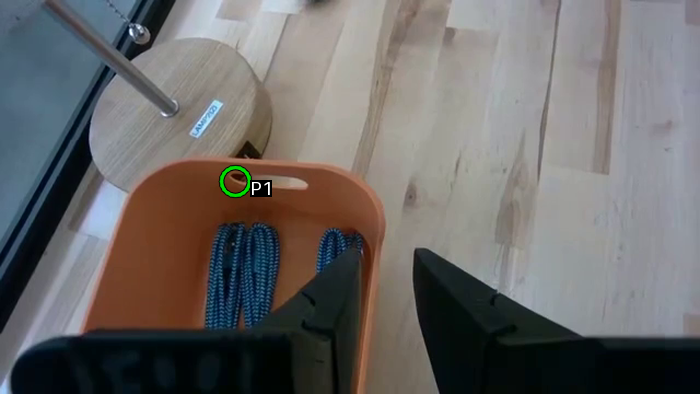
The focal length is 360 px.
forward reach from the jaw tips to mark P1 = 11 cm.
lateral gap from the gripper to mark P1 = 8 cm to the left.
